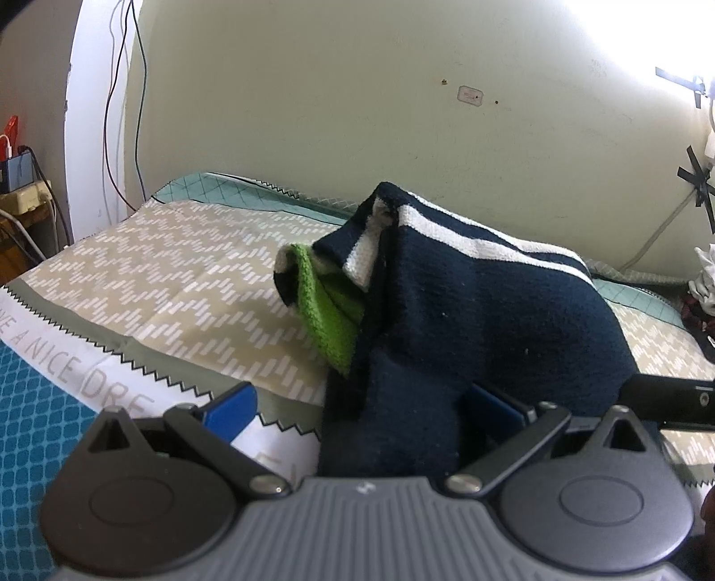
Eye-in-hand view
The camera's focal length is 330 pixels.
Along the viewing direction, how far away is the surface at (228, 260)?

27.2 centimeters

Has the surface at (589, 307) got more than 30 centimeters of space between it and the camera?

nope

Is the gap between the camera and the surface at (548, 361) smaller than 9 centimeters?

nope

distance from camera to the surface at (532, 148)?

39.4 centimeters

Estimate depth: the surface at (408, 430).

11.5 centimeters

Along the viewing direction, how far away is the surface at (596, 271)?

41.6 centimeters

